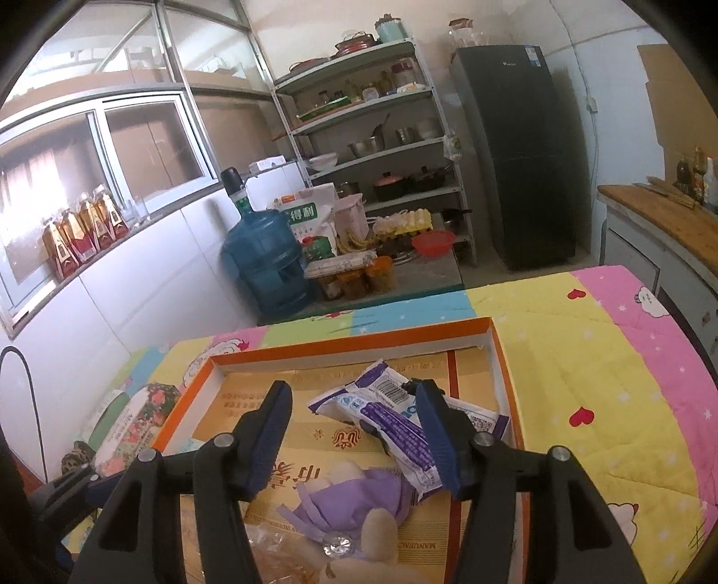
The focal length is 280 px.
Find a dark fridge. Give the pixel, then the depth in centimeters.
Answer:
(525, 148), 115.6 centimeters

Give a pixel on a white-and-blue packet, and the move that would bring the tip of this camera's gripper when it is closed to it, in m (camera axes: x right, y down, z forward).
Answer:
(385, 413), offset (0.016, 0.021, 0.023)

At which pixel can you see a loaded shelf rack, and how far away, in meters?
(382,148), 1.640 meters

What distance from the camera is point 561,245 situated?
142.9cm

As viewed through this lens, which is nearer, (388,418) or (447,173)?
(388,418)

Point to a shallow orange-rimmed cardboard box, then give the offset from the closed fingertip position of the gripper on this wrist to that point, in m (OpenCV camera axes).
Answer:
[350,343], offset (-0.006, -0.011, 0.105)

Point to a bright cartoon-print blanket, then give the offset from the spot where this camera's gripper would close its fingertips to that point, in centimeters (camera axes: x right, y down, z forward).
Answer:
(583,359), offset (17.4, -0.2, 2.7)

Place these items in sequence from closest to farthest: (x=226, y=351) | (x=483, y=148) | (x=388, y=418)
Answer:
(x=388, y=418) → (x=226, y=351) → (x=483, y=148)

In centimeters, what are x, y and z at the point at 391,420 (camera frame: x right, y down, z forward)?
(2.0, 6.0, 14.7)

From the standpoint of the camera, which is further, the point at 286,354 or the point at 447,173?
the point at 447,173

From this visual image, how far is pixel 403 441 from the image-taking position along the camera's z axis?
0.439 feet

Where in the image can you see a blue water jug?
(265, 265)

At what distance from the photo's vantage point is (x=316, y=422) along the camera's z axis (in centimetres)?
20.5

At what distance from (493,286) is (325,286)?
768mm

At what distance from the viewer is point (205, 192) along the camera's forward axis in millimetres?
893

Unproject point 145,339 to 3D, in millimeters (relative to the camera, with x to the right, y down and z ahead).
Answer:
(-583, 70, 595)

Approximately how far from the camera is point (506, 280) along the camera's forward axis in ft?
5.18

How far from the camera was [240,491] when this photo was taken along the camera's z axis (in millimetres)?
60

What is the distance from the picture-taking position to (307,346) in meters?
0.25

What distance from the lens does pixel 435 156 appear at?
172.5 centimetres

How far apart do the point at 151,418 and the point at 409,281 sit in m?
0.83

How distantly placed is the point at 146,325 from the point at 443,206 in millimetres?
1828

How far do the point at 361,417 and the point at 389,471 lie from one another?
3.7cm
